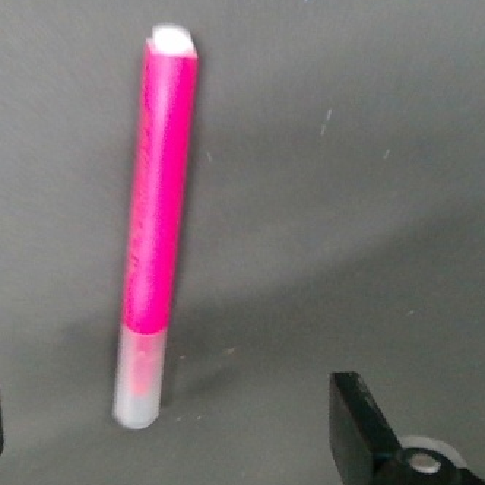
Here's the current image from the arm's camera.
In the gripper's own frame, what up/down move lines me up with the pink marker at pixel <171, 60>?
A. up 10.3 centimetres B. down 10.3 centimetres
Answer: A
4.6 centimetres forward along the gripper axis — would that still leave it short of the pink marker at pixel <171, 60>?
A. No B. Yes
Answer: A
